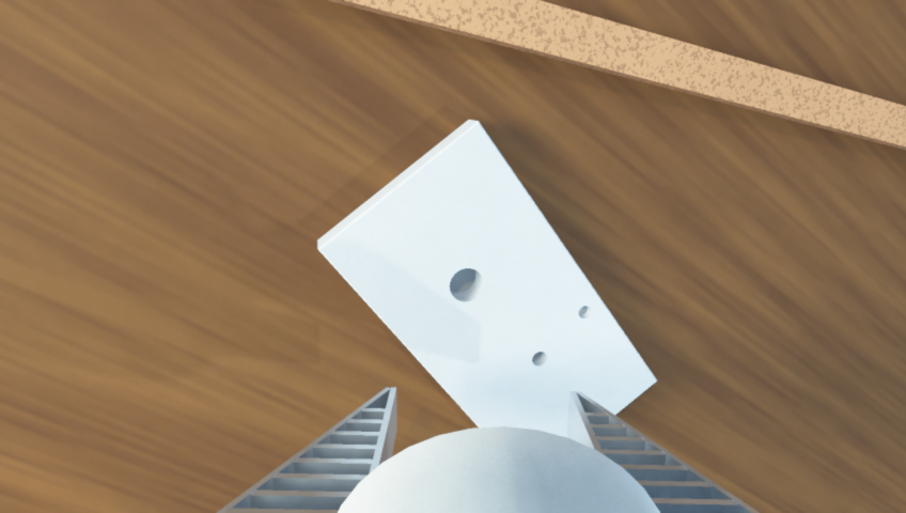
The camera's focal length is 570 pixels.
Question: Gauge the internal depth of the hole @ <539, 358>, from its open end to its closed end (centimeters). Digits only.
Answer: 0.5

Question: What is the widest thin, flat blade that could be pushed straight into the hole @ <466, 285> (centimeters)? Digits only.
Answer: 1.2

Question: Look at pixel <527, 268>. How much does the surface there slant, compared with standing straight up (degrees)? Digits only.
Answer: 90

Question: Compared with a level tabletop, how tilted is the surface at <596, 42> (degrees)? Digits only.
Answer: 0

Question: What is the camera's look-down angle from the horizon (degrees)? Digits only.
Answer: 69

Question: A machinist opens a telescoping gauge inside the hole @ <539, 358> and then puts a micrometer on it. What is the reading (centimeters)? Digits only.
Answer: 0.6

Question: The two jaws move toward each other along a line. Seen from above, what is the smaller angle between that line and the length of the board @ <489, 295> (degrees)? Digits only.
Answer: 52

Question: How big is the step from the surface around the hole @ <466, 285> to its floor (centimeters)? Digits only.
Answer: 1.0

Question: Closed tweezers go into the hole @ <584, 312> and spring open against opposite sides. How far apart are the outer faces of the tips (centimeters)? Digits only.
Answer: 0.5

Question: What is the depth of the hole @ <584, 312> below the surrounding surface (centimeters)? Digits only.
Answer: 0.3

